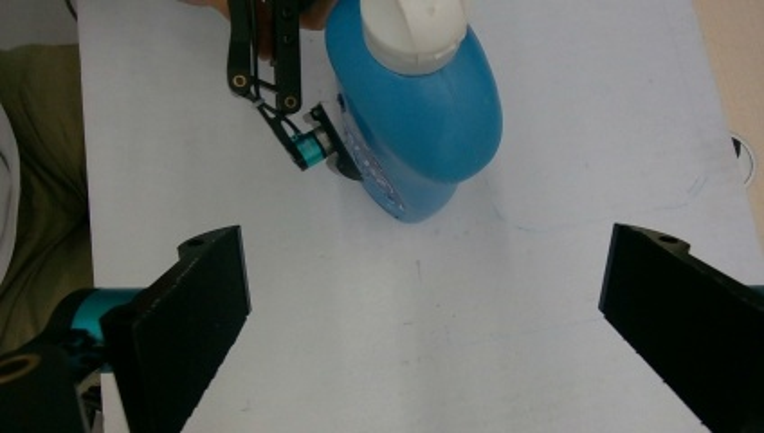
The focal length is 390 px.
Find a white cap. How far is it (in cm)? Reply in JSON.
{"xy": [415, 29], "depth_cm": 11.0}
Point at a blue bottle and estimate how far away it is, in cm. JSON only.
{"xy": [406, 58], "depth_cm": 11.8}
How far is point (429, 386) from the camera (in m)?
0.279
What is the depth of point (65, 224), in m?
0.447
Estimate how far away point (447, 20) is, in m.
0.111
